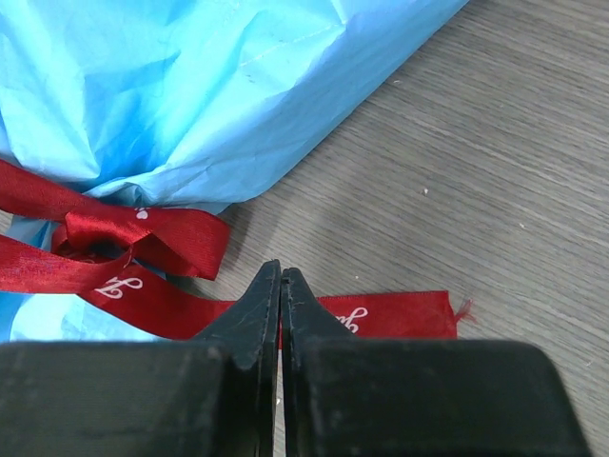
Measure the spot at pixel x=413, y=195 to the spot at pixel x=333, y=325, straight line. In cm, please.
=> 12.3
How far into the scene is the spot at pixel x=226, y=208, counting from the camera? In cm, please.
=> 22.0
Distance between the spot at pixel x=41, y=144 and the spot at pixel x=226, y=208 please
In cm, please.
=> 9.1
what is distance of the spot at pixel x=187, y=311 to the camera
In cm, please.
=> 20.4
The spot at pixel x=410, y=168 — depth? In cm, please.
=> 19.9
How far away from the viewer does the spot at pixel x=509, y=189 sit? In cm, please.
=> 19.0
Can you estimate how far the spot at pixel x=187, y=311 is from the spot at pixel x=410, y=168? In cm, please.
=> 13.0
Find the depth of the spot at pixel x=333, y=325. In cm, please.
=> 9.1
